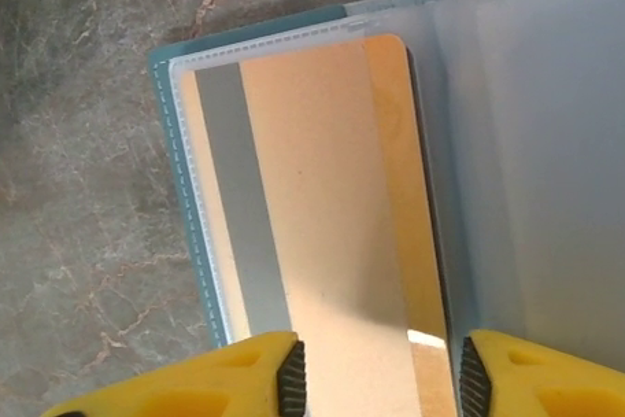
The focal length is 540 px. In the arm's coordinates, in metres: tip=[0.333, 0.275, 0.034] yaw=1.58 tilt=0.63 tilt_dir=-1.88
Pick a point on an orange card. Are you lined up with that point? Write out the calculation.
Orange card: at (328, 225)
Spot straight below the gripper: (403, 335)
Error right in the picture ~ -0.016 m
Error up in the picture ~ 0.018 m
Picture right, in the arm's axes = (cos(yaw), sin(yaw)) = (cos(1.58), sin(1.58)) = (-0.009, 1.000)
Picture up, in the arm's axes = (-sin(yaw), cos(yaw)) = (-1.000, -0.009)
Move = error right * picture right + error up * picture up = -0.016 * (-0.009, 1.000) + 0.018 * (-1.000, -0.009) = (-0.018, -0.016) m
Target = tip + move = (0.333, 0.275) + (-0.018, -0.016) = (0.315, 0.259) m
Length of the move = sqrt((-0.018)**2 + (-0.016)**2) = 0.024 m
Lined up (within 0.02 m)? 0.024 >= 0.02, so no
